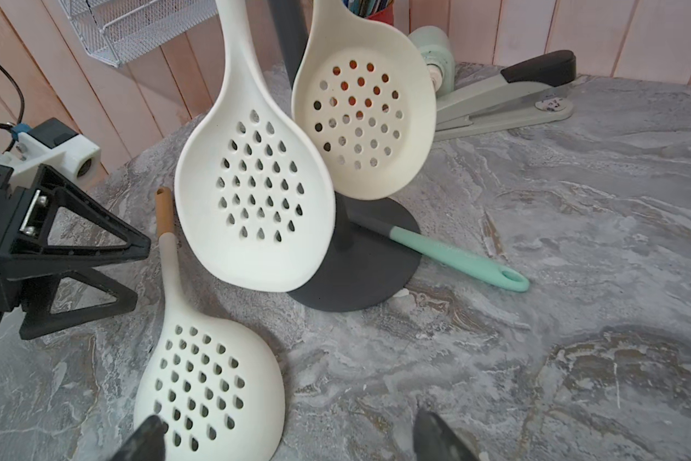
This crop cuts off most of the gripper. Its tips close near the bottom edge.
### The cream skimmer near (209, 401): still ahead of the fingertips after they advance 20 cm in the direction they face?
No.

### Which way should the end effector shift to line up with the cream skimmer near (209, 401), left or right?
Left.

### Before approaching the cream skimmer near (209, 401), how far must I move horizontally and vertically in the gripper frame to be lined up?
5.7 cm to the left; 11.8 cm down.

